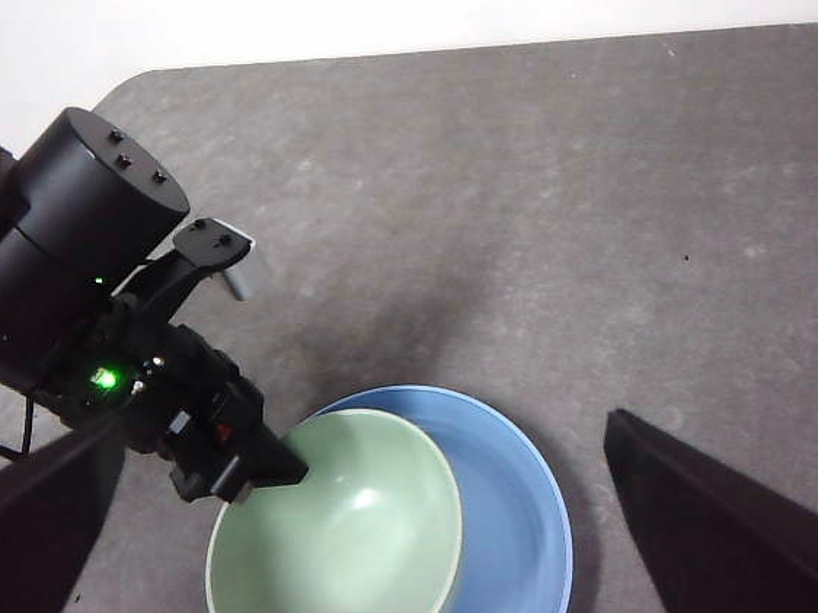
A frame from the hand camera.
Tell me the end-effector-frame translation to the green bowl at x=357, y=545. Roughly is fine. -> Left 0 inches, then down 8 inches, then forward 7 inches
how much do we translate the arm in the plane normal to the approach direction to target the blue plate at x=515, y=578
Roughly is fine. -> Right 3 inches, then down 8 inches
how far is the blue plate in front of gripper along the direction its pointing
Roughly is fine. -> 6 inches
